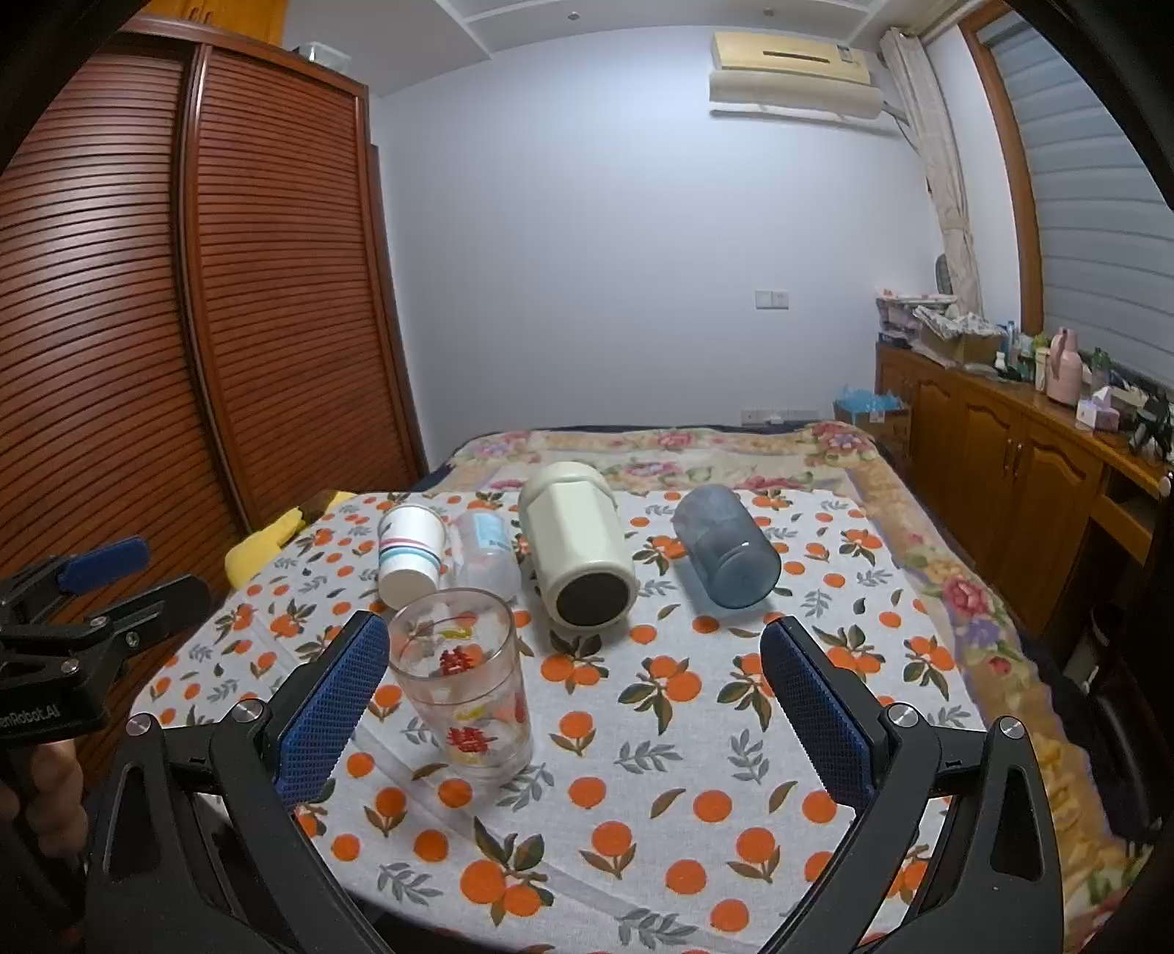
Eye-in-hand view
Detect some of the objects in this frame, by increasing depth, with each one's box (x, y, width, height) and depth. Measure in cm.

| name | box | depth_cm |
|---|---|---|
| clear drinking glass | [389, 589, 144, 194] | 18.9 |
| gray plastic bottle | [672, 484, 109, 125] | 31.3 |
| cream thermos | [519, 462, 119, 167] | 34.1 |
| clear plastic bottle | [453, 510, 68, 92] | 35.4 |
| white paper cup | [377, 504, 68, 106] | 37.9 |
| yellow cloth | [225, 492, 129, 97] | 58.8 |
| wooden cabinet | [188, 50, 225, 475] | 94.3 |
| wooden cabinet | [910, 371, 47, 143] | 140.1 |

